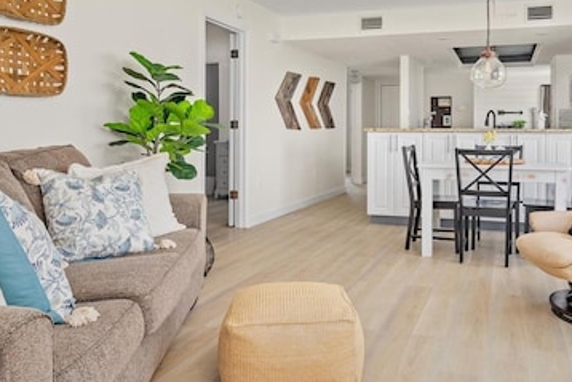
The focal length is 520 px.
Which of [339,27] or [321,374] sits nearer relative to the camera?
[321,374]

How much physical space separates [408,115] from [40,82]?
16.4 ft

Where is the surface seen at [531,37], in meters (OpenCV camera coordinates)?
(2.98, -1.86, 5.87)

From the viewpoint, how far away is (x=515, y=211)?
4.69 meters

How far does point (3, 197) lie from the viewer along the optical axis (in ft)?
6.53

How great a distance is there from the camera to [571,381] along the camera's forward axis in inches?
84.7

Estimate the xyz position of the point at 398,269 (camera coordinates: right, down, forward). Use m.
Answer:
(0.87, 0.60, 4.00)

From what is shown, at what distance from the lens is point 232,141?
5.70m

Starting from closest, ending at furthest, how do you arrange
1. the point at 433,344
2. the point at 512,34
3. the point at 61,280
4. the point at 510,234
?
the point at 61,280 < the point at 433,344 < the point at 510,234 < the point at 512,34

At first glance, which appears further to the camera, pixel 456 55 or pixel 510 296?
pixel 456 55

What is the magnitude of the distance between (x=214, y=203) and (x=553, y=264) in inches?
218

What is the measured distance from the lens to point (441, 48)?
22.3 ft

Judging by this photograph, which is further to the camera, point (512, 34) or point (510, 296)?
point (512, 34)

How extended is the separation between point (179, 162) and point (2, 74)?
1.19m

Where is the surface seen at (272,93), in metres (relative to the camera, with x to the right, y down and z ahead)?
(-0.15, -1.18, 6.24)

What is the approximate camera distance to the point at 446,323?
9.37 feet

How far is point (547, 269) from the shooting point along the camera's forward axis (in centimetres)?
276

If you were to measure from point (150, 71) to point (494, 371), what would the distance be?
9.17 ft

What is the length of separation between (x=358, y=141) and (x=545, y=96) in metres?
3.71

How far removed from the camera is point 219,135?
822 cm

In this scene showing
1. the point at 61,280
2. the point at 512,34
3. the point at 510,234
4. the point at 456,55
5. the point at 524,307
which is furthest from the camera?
the point at 456,55

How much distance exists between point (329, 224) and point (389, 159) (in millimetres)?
1011

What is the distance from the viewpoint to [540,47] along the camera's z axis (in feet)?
21.8
